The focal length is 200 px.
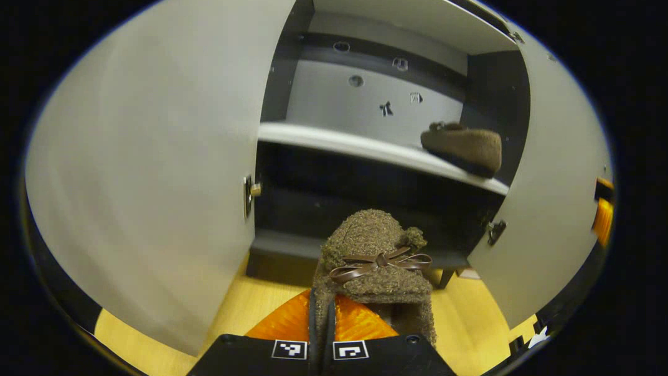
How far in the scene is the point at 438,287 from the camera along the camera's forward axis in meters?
0.360

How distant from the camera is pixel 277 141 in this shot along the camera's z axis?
9.12 inches

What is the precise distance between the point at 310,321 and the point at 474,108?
0.631 meters

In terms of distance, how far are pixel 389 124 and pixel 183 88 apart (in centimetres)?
50.8

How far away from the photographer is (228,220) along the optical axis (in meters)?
0.192

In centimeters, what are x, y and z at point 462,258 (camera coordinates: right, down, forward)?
(26.9, 15.7, 32.6)

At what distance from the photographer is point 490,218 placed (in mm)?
301

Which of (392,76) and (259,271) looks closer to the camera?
(259,271)

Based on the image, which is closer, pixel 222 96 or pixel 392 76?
pixel 222 96

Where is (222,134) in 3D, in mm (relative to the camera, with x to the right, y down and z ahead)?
(-96, -56, 149)

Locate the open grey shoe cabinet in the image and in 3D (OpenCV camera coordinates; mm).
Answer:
(364, 101), at (82, -262, 482)

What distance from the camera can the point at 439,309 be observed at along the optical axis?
0.970 ft

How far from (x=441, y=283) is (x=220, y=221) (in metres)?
0.456

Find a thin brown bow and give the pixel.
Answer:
(378,259)

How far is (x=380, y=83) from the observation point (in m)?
0.459

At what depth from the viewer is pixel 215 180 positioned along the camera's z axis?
0.154 metres

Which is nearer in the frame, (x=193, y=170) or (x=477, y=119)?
(x=193, y=170)

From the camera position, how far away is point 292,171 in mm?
484

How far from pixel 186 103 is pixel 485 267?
1.587 feet
